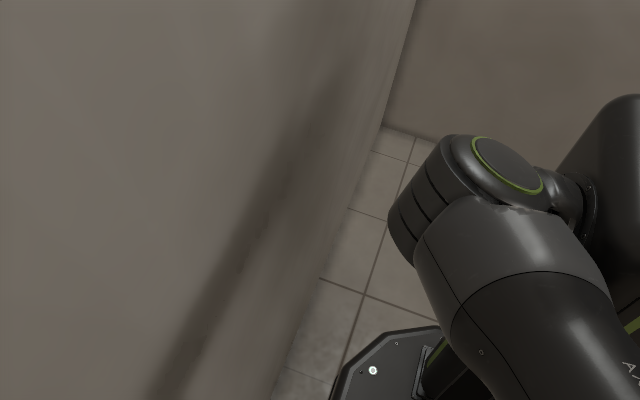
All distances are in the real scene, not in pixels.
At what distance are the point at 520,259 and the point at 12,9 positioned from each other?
278mm

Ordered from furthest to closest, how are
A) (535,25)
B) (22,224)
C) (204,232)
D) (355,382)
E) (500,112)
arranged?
1. (500,112)
2. (535,25)
3. (355,382)
4. (204,232)
5. (22,224)

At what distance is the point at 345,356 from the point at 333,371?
0.06 metres

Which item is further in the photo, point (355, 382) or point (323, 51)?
point (355, 382)

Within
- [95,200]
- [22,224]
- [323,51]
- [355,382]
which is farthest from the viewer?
[355,382]

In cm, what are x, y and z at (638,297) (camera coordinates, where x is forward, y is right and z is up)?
(34.6, 21.8, -6.7)

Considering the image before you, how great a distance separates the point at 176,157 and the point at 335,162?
71.0cm

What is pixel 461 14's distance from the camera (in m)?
1.59

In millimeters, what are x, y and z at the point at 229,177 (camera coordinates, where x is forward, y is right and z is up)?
(364, -65, 16)

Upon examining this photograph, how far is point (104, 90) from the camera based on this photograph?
0.608ft

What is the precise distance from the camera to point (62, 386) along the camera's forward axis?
9.05 inches

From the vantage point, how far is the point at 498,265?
0.31 metres

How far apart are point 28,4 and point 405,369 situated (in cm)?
115.2

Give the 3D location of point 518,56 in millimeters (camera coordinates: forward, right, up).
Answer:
(1625, 639, 462)

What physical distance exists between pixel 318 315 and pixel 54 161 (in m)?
1.38

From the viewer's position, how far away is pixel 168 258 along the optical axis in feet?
0.99

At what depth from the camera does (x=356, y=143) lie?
4.149ft

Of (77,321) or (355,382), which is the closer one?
(77,321)

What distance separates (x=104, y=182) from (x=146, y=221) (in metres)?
0.05

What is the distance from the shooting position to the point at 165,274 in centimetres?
30.6

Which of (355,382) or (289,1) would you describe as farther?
(355,382)

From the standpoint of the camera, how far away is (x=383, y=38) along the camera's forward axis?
1.05 m

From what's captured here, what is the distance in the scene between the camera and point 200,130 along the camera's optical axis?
0.932ft
